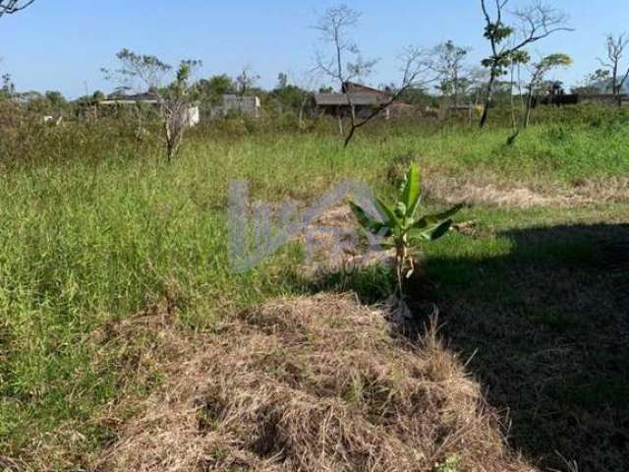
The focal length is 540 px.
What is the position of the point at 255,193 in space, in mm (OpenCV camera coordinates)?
(-784, -564, 7066)

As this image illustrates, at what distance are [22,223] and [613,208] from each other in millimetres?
6859

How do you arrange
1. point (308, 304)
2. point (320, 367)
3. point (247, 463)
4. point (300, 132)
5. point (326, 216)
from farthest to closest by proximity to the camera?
1. point (300, 132)
2. point (326, 216)
3. point (308, 304)
4. point (320, 367)
5. point (247, 463)

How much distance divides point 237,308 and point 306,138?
334 inches

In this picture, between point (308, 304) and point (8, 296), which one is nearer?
point (8, 296)

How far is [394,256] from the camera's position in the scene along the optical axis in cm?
429

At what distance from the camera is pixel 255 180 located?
7258 mm

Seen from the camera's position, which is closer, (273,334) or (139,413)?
(139,413)

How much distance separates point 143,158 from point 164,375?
4948 mm

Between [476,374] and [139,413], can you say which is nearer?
[139,413]

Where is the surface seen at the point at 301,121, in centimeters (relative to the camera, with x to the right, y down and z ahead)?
(-37, -318, 1489)

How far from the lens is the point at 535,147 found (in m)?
10.7

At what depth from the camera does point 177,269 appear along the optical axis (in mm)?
3443

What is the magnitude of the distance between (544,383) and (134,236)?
263 centimetres

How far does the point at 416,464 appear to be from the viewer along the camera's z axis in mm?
2225

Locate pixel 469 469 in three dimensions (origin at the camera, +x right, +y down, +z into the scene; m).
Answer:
(0.64, 0.96, 2.20)

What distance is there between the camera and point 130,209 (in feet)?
13.1

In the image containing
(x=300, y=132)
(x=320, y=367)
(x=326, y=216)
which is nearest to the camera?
(x=320, y=367)

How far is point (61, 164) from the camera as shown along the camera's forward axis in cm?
604

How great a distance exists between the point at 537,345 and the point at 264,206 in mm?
3371

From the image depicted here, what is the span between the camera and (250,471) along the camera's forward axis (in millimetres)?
2197

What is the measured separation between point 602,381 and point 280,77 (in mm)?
26274

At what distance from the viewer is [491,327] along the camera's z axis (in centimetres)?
344
